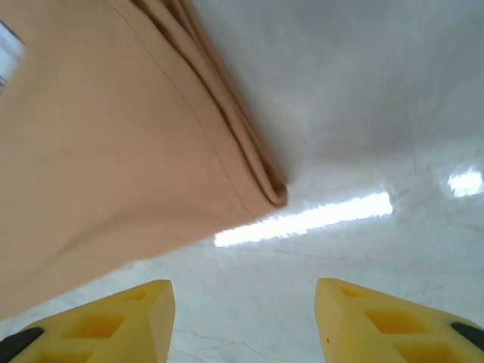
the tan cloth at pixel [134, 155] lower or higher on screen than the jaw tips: higher
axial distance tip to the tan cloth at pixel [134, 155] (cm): 6.8
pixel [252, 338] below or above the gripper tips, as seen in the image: below
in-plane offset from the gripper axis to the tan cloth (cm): 5.2 to the left, 2.0 up
